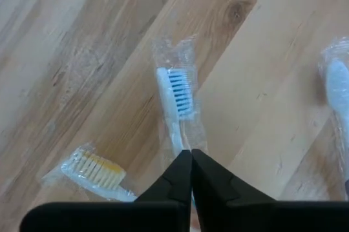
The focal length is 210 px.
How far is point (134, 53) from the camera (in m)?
0.12
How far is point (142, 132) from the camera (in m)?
0.13
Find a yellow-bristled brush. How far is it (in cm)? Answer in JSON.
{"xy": [97, 168], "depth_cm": 11.2}
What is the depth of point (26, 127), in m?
0.11
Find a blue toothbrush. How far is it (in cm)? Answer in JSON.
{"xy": [176, 110], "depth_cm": 11.6}
